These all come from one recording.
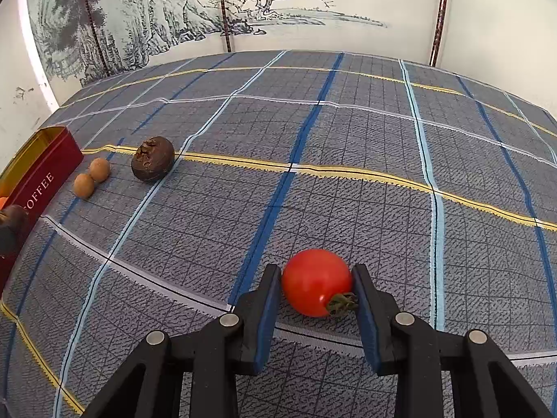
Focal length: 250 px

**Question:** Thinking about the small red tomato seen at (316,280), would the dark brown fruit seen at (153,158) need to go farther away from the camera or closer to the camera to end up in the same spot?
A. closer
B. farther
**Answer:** A

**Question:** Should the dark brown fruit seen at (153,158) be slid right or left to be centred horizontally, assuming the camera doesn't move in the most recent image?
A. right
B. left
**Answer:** A

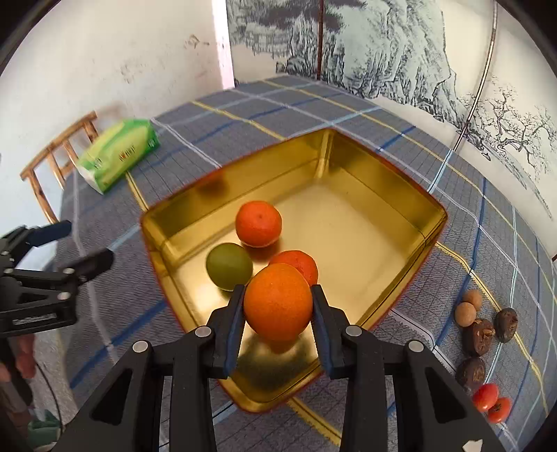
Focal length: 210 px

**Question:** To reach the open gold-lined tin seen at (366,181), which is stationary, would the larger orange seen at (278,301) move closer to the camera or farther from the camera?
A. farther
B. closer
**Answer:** A

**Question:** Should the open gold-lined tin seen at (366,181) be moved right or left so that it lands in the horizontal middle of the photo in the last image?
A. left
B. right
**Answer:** A

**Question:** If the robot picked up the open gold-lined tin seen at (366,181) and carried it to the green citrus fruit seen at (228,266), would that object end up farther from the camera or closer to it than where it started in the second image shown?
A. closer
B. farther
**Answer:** A

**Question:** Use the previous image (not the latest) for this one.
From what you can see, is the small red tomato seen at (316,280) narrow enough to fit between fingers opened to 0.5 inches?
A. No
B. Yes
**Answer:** A

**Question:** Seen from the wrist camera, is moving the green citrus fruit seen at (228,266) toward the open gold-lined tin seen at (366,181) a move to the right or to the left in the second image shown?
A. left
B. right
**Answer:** B

